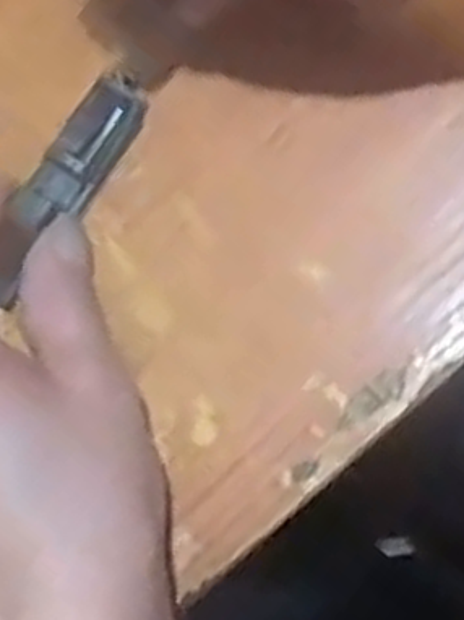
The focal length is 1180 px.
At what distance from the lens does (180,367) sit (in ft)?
1.170

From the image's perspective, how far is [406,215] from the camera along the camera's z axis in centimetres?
35.1

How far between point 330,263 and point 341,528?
0.172 m

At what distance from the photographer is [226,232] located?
0.362m

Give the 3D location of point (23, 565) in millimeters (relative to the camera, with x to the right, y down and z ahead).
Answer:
(-48, 59, 295)

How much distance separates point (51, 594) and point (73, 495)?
23 mm

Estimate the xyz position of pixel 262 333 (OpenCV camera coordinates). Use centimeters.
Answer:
(0.9, 0.7, 35.4)

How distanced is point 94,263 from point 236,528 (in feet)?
0.284

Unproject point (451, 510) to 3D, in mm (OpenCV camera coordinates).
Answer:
(91, 82, 496)

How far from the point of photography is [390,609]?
481mm

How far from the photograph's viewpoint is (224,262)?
0.360m

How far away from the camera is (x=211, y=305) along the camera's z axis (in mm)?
358

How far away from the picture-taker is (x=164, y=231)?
0.365 meters

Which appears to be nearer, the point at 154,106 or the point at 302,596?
the point at 154,106

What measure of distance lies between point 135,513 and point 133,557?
1.1 centimetres

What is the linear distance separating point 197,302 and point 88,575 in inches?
3.66

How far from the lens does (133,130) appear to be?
369 mm

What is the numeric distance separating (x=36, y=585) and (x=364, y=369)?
10.8 centimetres

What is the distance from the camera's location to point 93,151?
1.191 ft
